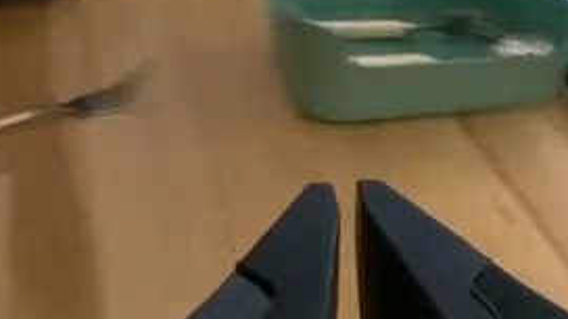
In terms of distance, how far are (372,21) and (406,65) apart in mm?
101

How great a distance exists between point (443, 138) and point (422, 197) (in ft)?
0.178

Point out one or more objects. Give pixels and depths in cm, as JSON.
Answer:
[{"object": "green bin", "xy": [427, 32], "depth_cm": 49.7}]

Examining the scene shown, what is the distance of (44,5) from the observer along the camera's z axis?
51.5 cm

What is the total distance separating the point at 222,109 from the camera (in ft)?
1.408

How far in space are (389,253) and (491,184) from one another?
325 mm

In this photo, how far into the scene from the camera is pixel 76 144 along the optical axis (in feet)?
1.306

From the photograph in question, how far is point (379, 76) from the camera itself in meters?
0.389

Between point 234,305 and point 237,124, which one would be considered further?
point 237,124

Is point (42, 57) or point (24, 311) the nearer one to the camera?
point (24, 311)

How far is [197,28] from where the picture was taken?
50.1 centimetres

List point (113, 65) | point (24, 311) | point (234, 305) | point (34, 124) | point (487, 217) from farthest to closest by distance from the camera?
point (113, 65) → point (34, 124) → point (487, 217) → point (24, 311) → point (234, 305)

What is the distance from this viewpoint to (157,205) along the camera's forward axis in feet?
1.200

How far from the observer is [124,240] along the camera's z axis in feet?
1.141

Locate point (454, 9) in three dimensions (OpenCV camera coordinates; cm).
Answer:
(13.0, -11.5, 51.1)

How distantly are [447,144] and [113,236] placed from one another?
20.2cm

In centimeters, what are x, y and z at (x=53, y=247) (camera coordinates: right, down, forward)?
(-11.5, 4.3, 34.2)

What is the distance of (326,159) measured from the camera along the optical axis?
39.8 centimetres
